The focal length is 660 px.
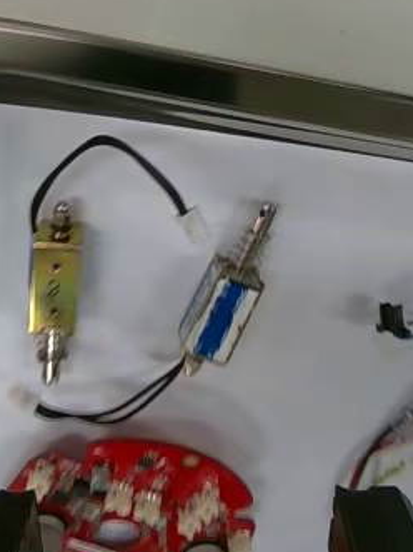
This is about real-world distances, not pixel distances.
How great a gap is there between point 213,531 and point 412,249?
12.5 cm

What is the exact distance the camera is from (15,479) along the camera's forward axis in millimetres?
229

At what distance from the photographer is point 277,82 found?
0.16 metres

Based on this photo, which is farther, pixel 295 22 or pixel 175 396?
pixel 175 396

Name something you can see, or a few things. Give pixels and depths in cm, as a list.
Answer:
- metal tray (223, 75): 15.4 cm

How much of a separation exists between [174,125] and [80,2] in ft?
0.14

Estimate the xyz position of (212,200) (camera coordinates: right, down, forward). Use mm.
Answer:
(2, -23, 199)

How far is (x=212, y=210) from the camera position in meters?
0.20

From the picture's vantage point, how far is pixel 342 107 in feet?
0.54

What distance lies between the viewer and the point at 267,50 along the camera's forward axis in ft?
0.59

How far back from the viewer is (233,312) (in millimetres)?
205

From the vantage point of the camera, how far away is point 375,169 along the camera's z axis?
0.20m

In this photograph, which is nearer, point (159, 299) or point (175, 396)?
point (159, 299)

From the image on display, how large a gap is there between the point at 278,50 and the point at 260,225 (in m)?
0.05

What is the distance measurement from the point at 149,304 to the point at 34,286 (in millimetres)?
41

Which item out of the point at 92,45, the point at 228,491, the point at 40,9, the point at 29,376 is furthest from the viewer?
the point at 228,491

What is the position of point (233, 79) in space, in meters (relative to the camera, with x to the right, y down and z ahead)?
(0.007, -0.048, 0.155)

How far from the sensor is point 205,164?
0.19 metres
